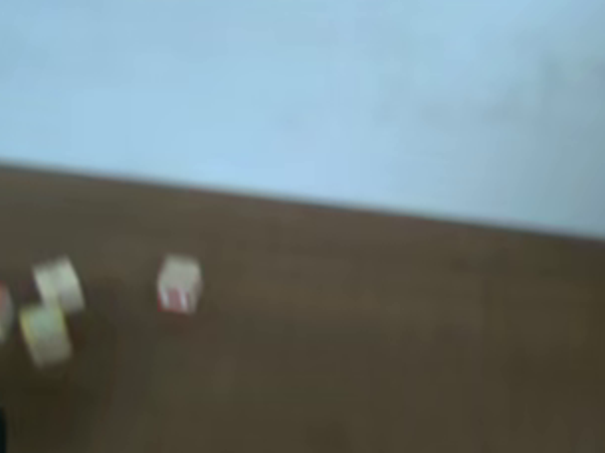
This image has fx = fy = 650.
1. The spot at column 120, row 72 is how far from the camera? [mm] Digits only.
610
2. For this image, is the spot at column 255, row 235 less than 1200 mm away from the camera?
yes
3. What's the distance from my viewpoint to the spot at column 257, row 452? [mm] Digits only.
481
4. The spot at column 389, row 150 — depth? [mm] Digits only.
634
